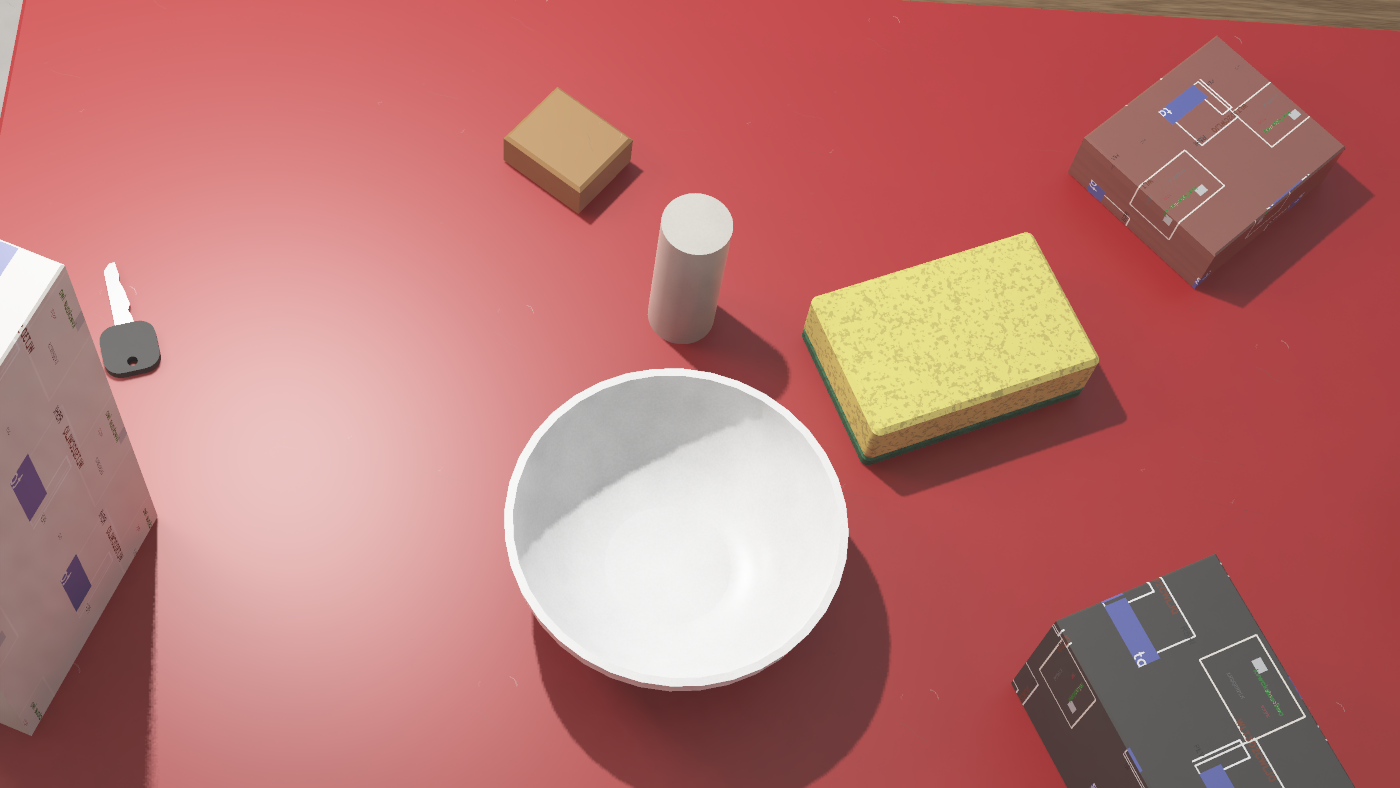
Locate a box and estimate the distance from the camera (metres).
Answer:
(1205, 160), 0.817 metres

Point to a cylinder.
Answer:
(689, 267)

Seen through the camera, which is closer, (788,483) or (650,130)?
(788,483)

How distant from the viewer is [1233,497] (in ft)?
2.551

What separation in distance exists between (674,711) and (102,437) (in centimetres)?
22.2

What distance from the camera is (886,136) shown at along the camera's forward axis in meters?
0.840

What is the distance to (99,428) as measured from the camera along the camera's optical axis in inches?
25.29

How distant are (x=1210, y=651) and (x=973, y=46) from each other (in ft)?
1.024

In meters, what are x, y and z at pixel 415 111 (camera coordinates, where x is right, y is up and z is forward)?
(-0.118, 0.117, 0.823)

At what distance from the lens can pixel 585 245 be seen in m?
0.802

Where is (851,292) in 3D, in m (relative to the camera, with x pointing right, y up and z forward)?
(0.059, 0.039, 0.769)

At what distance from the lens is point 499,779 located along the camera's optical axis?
2.292 ft

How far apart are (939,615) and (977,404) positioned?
0.082 meters

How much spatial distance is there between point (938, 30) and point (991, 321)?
0.165 meters

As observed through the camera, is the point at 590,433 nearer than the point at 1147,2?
Yes

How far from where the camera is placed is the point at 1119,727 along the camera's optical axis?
0.659 m

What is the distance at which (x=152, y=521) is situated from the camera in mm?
727

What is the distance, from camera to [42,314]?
0.567m

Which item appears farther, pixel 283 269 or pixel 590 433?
pixel 283 269
